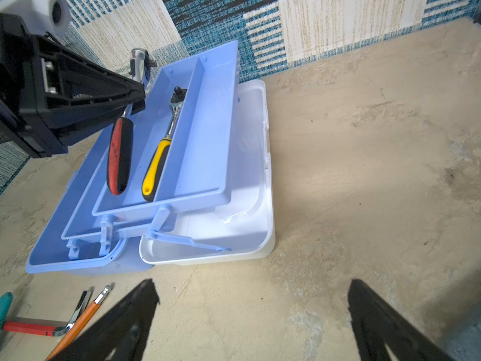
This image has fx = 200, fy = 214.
<question>Sweeping across the picture rightward, which of the yellow-handled ratchet seen at x=157, y=165 or the white lid seen at x=247, y=203 gets touched first?
A) the white lid
B) the yellow-handled ratchet</question>
<answer>B</answer>
<question>From the camera's view, which side of the yellow-handled ratchet seen at x=157, y=165 faces away from the white lid seen at x=247, y=203, left or right, so a sideways reach there won't hit the white lid seen at x=247, y=203?
A) right
B) left</question>
<answer>B</answer>
<question>When painting this scene from back to front, would the red-handled ratchet seen at x=119, y=156 be painted after the white lid seen at x=247, y=203?
A) no
B) yes</question>
<answer>B</answer>
<question>If the camera's near clipping plane were pushed steadily outward, which of the white lid seen at x=247, y=203 or the red-handled ratchet seen at x=119, y=156 would get clipped first?
A) the white lid
B) the red-handled ratchet</question>
<answer>B</answer>
<question>If I push the red-handled ratchet seen at x=119, y=156 from its left side, will it move away from the centre or toward the centre of the photo?
A) toward the centre
B) away from the centre</question>
<answer>A</answer>
